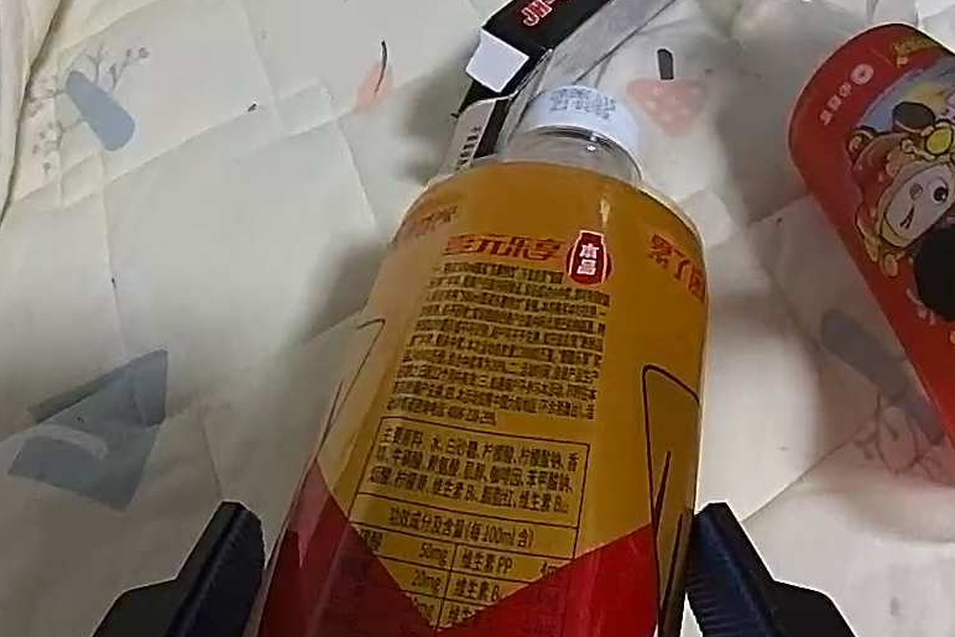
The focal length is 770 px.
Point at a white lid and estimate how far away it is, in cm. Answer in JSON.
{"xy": [580, 110], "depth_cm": 16.0}
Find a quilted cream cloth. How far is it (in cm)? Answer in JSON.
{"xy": [66, 328], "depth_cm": 18.6}
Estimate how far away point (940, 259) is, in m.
0.13
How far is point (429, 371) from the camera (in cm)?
11.2
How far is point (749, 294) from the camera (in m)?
0.19
